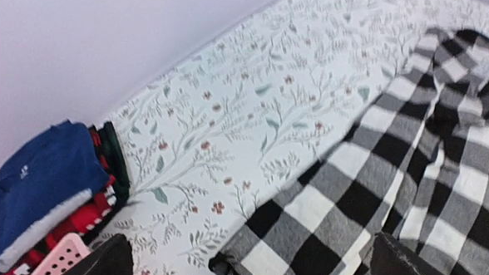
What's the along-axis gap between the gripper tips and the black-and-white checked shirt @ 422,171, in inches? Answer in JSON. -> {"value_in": 6.5}
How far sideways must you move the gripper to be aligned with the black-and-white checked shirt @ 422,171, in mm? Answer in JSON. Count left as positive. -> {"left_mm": -199}
